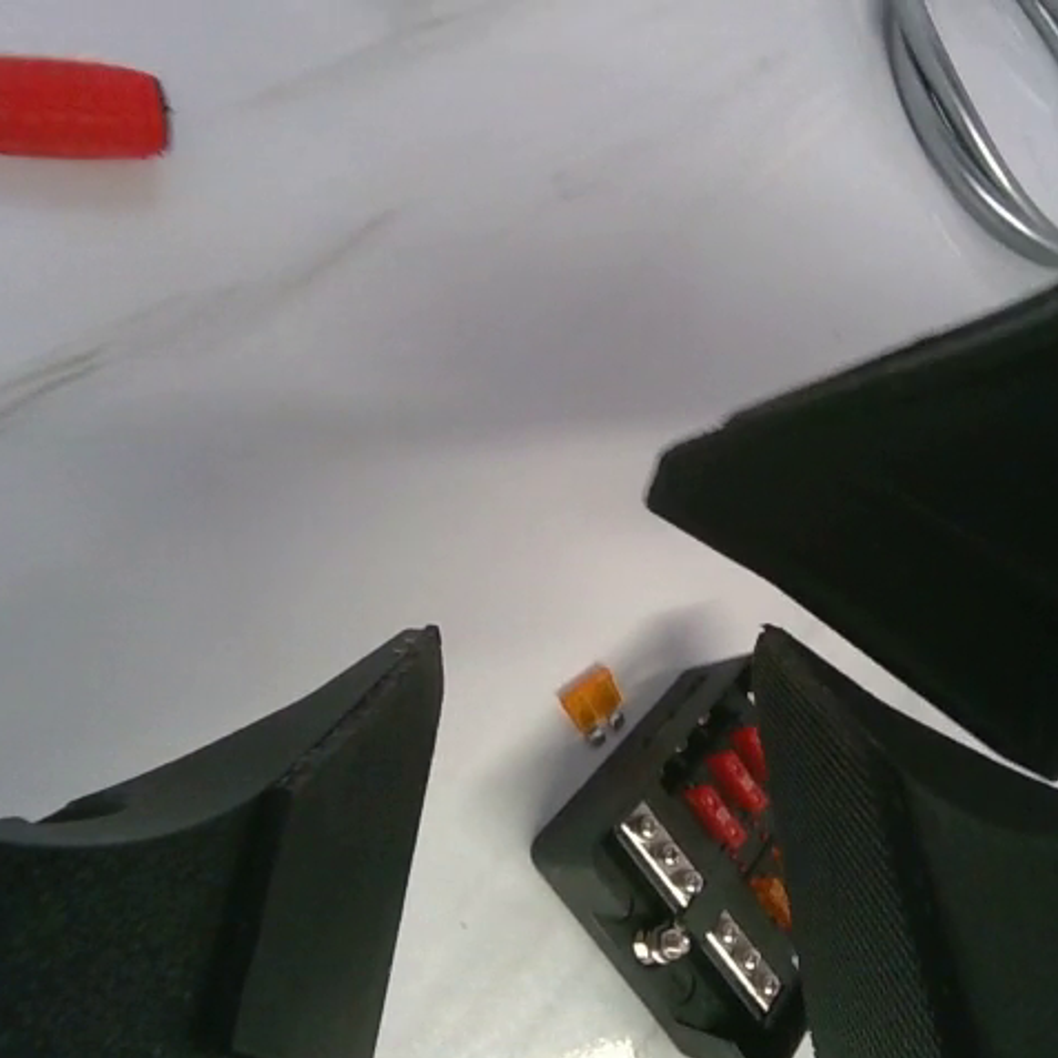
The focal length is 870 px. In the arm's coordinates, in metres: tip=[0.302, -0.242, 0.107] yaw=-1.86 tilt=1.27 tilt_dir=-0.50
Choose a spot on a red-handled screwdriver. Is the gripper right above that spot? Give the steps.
Red-handled screwdriver: at (7, 105)
Going straight down, the gripper lands at: (363, 706)
Gap right in the picture: about -0.104 m
Gap up in the picture: about 0.131 m
Picture right, in the arm's axes = (cos(yaw), sin(yaw)) = (cos(-1.86), sin(-1.86)) = (-0.285, -0.958)
Picture up, in the arm's axes = (-sin(yaw), cos(yaw)) = (0.958, -0.285)
Move = gap right * picture right + gap up * picture up = -0.104 * (-0.285, -0.958) + 0.131 * (0.958, -0.285) = (0.155, 0.062) m
Target = tip + move = (0.302, -0.242) + (0.155, 0.062) = (0.457, -0.180) m
Length of the move = sqrt(0.155^2 + 0.062^2) = 0.167 m
Lined up (within 0.02 m)? 0.167 >= 0.02, so no
